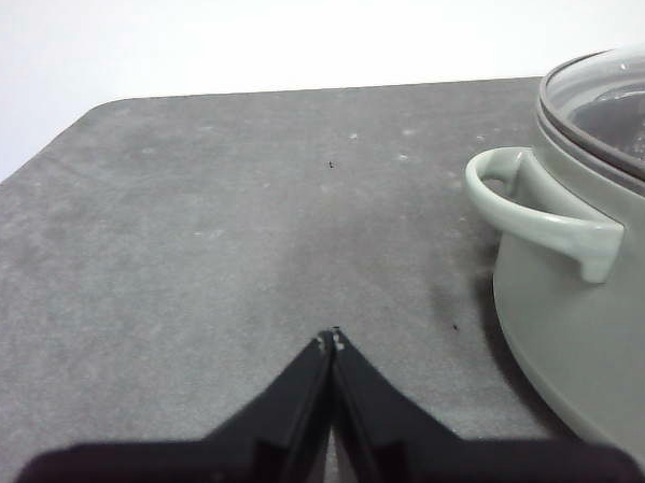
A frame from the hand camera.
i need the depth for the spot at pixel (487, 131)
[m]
0.56
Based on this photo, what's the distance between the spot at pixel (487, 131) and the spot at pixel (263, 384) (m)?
0.42
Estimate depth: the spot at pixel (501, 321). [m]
0.27
